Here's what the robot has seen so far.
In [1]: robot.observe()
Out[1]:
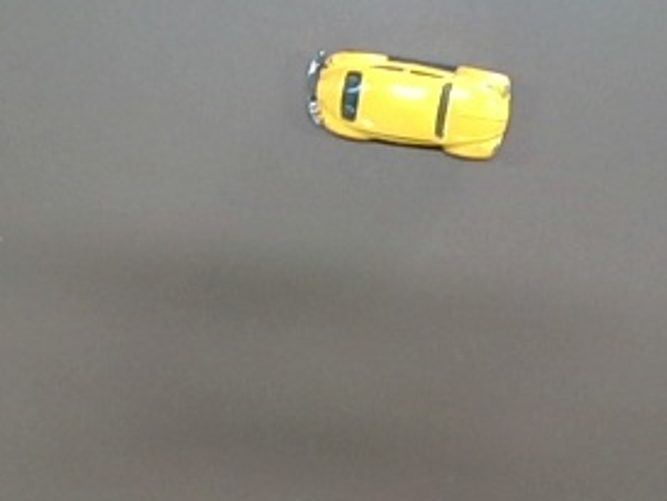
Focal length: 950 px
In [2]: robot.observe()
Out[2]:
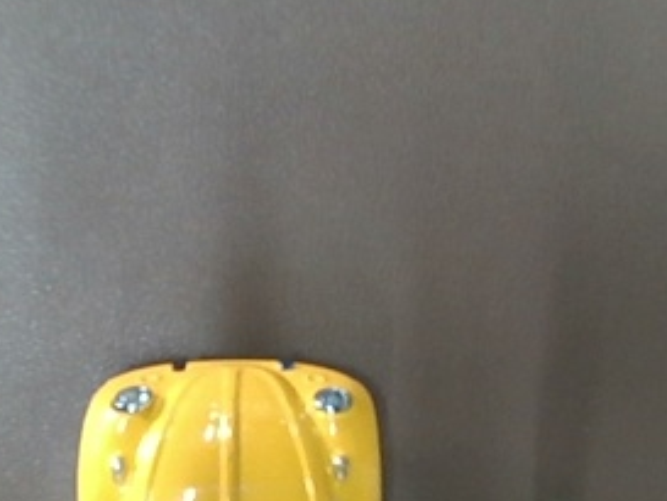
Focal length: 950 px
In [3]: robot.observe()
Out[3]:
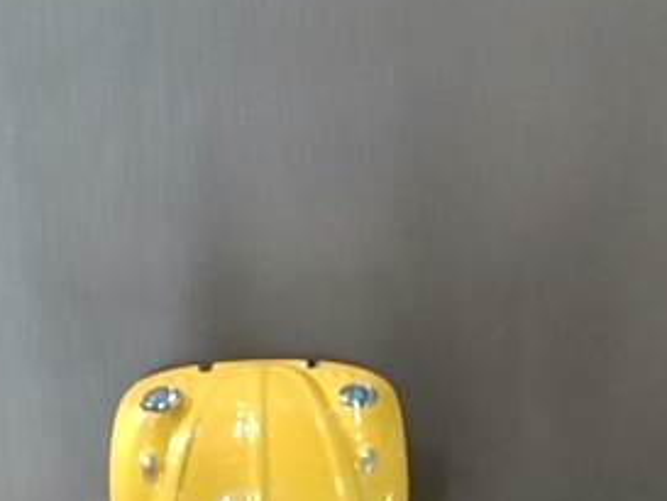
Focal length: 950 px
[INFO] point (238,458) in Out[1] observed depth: 596mm
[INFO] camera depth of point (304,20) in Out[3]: 164mm
